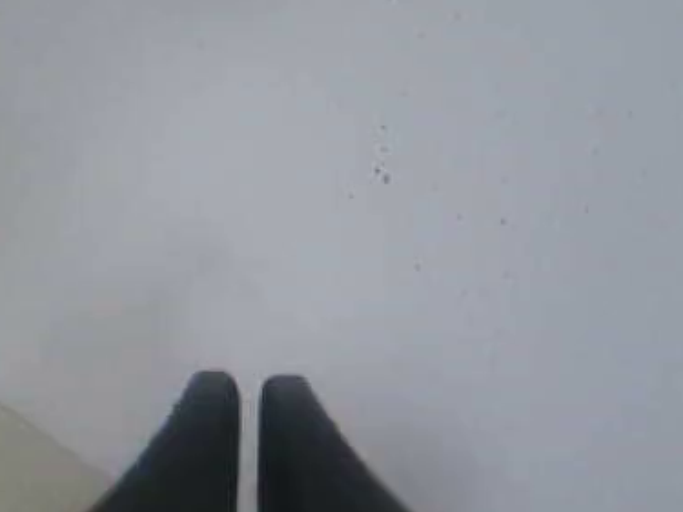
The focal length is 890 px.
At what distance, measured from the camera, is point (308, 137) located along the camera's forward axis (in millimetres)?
627

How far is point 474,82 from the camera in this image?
2.016 ft

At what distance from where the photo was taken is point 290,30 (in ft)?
1.995

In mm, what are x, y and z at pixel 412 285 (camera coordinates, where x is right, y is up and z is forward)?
(51, -21, 652)

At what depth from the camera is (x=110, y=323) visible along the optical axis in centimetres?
67.0

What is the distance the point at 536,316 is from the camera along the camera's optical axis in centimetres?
65.7

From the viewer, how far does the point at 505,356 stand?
664 mm

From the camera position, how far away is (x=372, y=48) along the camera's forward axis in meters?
0.610

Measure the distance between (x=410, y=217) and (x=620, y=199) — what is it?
0.463 ft

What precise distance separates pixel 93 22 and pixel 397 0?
0.209 m

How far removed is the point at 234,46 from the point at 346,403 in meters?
0.275

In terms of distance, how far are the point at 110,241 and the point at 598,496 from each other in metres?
0.408

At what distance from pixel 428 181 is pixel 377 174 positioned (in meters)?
0.036

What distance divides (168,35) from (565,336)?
0.352 m

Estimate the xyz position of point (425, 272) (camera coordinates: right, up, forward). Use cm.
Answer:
(6.0, -1.2, 65.0)

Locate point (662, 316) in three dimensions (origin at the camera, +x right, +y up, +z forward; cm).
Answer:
(22.4, -4.2, 65.8)

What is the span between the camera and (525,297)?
25.72 inches

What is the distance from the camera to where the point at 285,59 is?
24.13 inches
